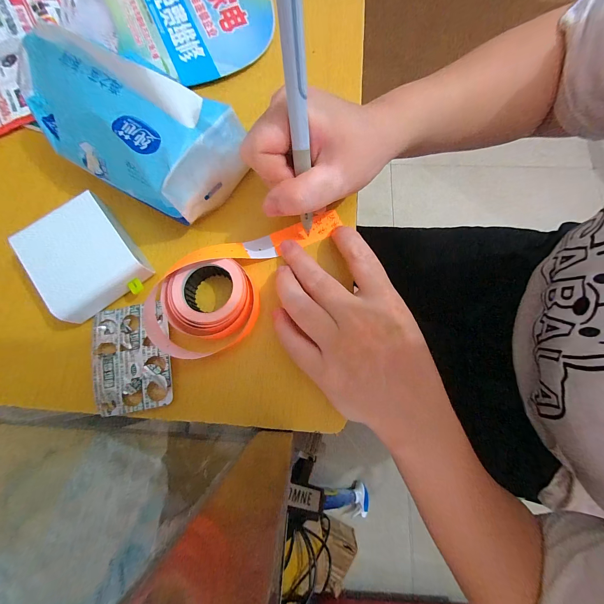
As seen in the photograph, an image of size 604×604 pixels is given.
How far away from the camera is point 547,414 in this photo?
244 mm

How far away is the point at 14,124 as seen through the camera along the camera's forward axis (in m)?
0.252

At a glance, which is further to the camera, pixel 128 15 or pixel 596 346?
pixel 128 15

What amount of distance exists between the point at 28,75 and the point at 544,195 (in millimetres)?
1274

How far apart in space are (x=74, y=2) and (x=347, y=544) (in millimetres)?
1136

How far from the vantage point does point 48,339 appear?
0.692 ft

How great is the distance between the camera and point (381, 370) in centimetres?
17.9

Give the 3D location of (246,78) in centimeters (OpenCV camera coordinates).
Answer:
(-5.3, -21.5, 26.4)

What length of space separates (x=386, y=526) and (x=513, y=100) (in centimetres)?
105.5

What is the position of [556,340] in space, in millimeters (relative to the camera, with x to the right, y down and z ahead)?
(216, 33, 233)

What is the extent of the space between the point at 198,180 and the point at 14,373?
7.77 inches

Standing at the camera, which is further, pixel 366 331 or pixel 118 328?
pixel 118 328

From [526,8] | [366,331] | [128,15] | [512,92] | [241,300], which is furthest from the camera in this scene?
[526,8]

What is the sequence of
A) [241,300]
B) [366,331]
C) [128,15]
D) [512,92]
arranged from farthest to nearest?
[128,15], [512,92], [241,300], [366,331]

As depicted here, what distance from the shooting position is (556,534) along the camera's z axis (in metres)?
0.216

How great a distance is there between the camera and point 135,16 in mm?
275

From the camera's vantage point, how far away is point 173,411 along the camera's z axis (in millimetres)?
197

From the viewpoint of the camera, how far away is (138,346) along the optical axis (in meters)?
0.202

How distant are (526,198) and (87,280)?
4.108 ft

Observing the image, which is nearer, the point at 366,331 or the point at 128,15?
the point at 366,331

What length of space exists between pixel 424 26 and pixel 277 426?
119.4cm

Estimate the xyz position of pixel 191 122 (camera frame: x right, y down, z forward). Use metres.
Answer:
(-0.070, -0.114, 0.174)

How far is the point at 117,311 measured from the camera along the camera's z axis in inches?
8.32
